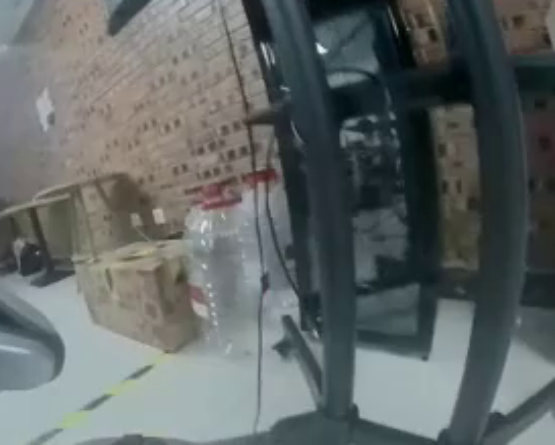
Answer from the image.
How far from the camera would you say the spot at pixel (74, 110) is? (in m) 1.887 meters
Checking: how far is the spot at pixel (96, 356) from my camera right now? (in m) 0.873 meters
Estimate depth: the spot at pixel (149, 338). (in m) 0.911 meters
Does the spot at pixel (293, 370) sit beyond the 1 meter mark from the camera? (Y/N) N
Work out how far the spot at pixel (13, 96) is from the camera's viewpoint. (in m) 2.319 meters
